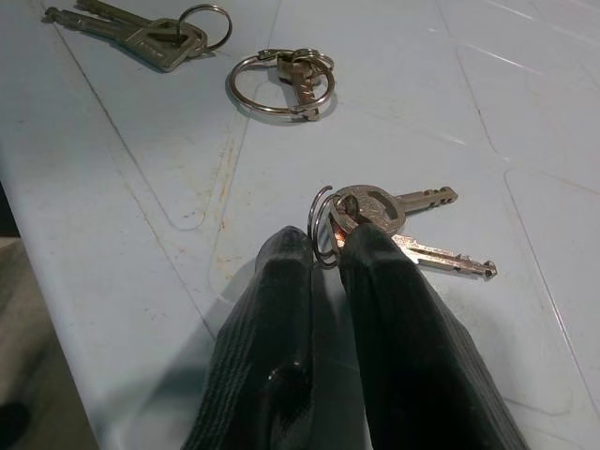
- depth to the surface at 356,137: 146 millimetres
- the surface at 524,134 to the surface at 119,294 depth separation: 80 millimetres
- distance camera to the surface at 133,434: 78 millimetres
- closer to viewer the surface at 265,238 vs the surface at 125,82: the surface at 265,238
- the surface at 34,24 depth (from camera): 140 millimetres
